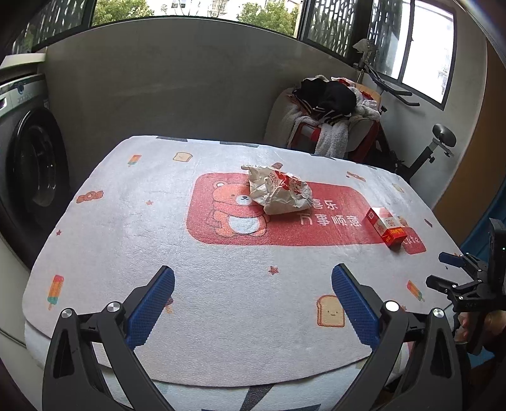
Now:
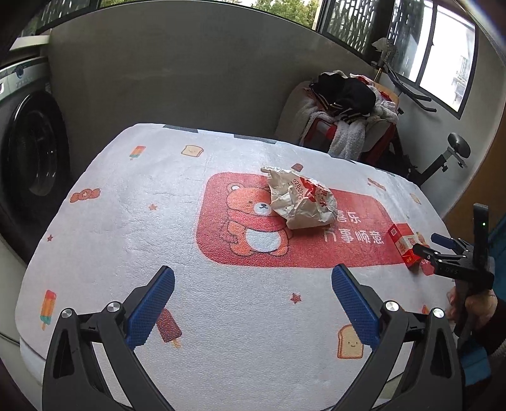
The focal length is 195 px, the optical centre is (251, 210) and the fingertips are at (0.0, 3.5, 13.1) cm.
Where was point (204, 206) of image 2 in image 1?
[193, 200]
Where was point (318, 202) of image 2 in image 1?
[292, 191]
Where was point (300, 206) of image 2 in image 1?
[274, 194]
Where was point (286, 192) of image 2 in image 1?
[262, 183]
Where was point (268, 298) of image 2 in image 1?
[248, 271]
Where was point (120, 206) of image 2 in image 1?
[121, 203]
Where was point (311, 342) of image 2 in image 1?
[290, 309]
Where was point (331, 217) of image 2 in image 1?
[306, 203]
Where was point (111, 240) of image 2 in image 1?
[113, 230]
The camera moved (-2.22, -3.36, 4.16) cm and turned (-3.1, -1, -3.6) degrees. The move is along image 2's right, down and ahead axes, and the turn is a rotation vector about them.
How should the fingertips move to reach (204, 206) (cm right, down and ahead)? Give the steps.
Match in image 1: (193, 200)
Lens distortion: small
With the camera's turn undone = (193, 200) rotated by (3.1, 1, 3.6) degrees = (197, 186)
Disparity in y = 186 − 206 = -20 px
Pixels from centre = 186 − 210 = -24 px
Depth = (focal length × move down − pixels from centre × move ahead) / disparity = (195 × (-3.36) − (-24) × 4.16) / (-20) = (-655.2 − (-99.84)) / (-20) = -555.36 / (-20) = 27.8 cm
Right of the camera = (x − centre x) × depth / focal length = (204 − 251) × 27.8 / 195 = -6.7 cm
Down from the camera = (y − centre y) × depth / focal length = (206 − 210) × 27.8 / 195 = -0.6 cm
Offset = (right, down, depth) − fingertips = (-6.7, -0.6, 27.8) − (0.0, 3.5, 13.1) = (-6.7, -4.1, 14.7) cm
Is that point where the fingertips would close? no
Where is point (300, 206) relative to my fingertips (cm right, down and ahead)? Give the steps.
Match in image 1: (274, 194)
Lens distortion: small
With the camera's turn undone = (274, 194) rotated by (3.1, 1, 3.6) degrees = (279, 185)
Disparity in x = 279 − 300 = -21 px
Pixels from centre = 279 − 251 = 28 px
Depth = (focal length × move right − pixels from centre × move ahead) / disparity = (195 × (-2.22) − 28 × 4.16) / (-21) = (-432.9 − 116.48) / (-21) = -549.38 / (-21) = 26.2 cm
Right of the camera = (x − centre x) × depth / focal length = (300 − 251) × 26.2 / 195 = 6.6 cm
Down from the camera = (y − centre y) × depth / focal length = (206 − 210) × 26.2 / 195 = -0.5 cm
Offset = (right, down, depth) − fingertips = (6.6, -0.5, 26.2) − (0.0, 3.5, 13.1) = (6.6, -4.0, 13.1) cm
Is that point where the fingertips would close? no
